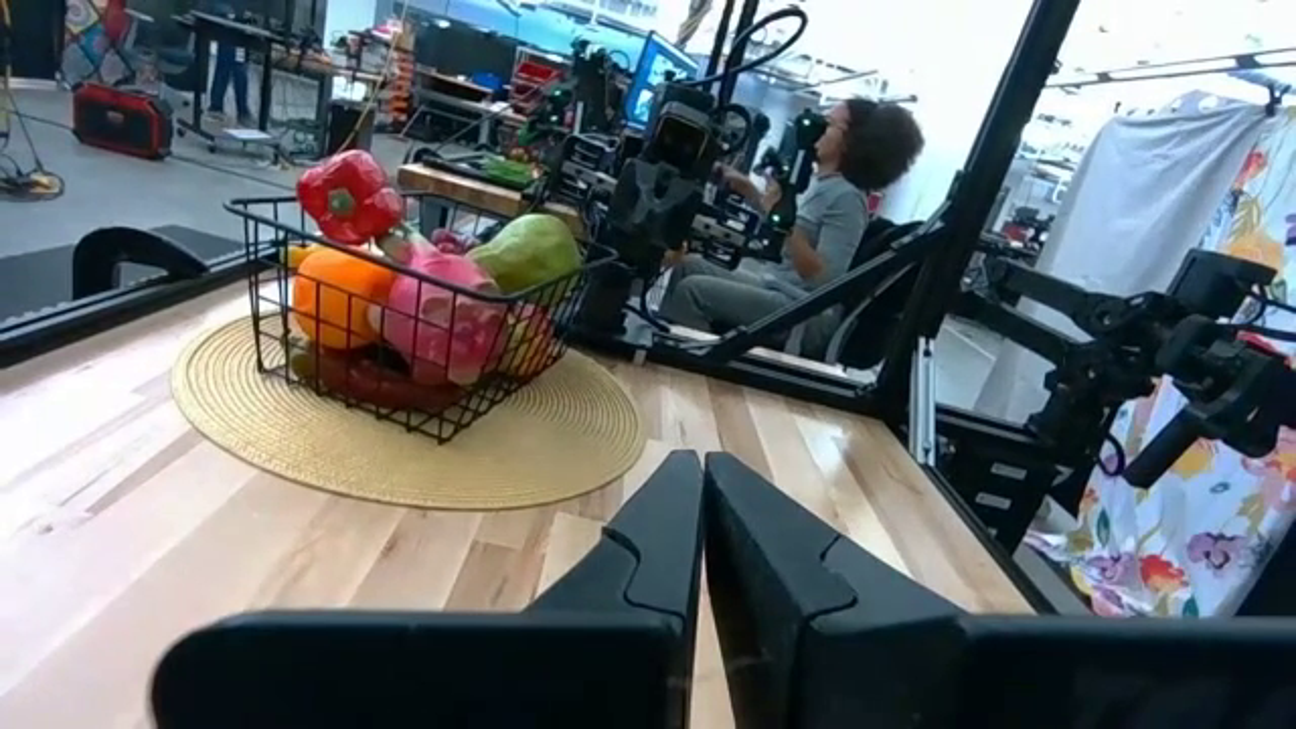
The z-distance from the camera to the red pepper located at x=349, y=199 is 493 millimetres.
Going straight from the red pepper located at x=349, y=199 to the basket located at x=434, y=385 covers 155 millimetres.
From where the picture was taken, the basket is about 489 millimetres away.
